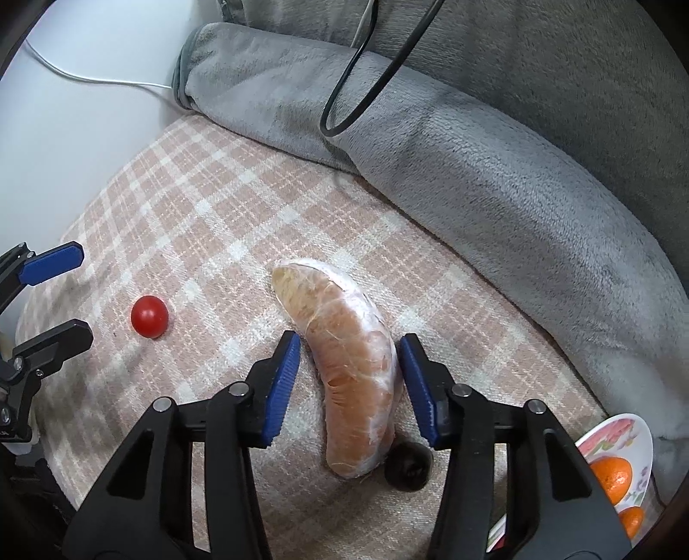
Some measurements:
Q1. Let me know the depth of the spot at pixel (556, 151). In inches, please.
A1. Around 3.4 inches.

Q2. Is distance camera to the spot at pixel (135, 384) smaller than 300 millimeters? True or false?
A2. True.

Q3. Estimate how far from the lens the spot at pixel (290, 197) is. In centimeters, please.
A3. The depth is 16.4 centimeters.

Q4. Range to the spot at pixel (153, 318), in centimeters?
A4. That's 11.8 centimeters.

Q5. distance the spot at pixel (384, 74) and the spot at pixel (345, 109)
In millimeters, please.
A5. It's about 66 millimeters.

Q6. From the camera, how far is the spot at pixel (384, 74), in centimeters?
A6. It's about 7.5 centimeters away.

